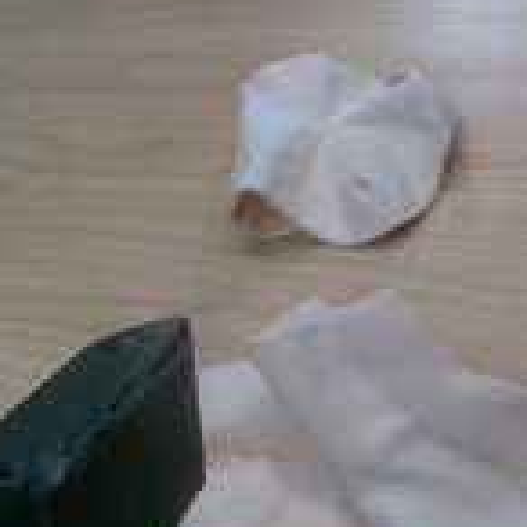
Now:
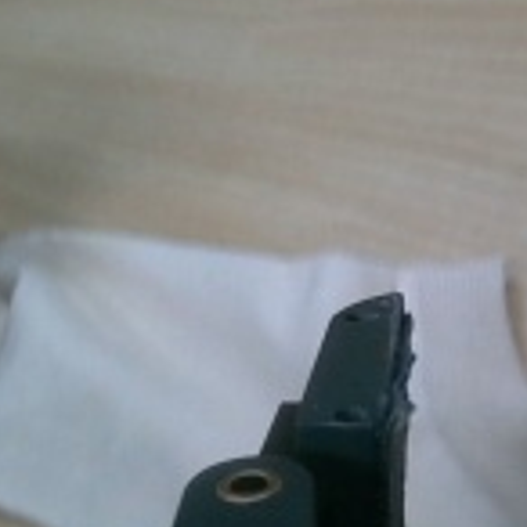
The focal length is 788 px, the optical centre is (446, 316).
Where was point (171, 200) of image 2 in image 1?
out of view
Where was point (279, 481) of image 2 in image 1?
on the gripper
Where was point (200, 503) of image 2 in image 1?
on the gripper
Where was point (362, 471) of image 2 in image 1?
on the gripper
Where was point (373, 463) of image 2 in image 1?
on the gripper
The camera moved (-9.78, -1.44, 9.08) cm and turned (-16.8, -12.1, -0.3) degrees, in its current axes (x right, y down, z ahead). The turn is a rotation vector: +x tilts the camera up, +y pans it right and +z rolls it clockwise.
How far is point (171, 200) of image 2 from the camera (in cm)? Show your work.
In image 1: out of view, so can't triangulate
Depth by eye ~ 21.5 cm
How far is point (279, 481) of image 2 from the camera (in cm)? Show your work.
In image 1: it moves with the camera, so can't triangulate
Depth by eye ~ 6.6 cm
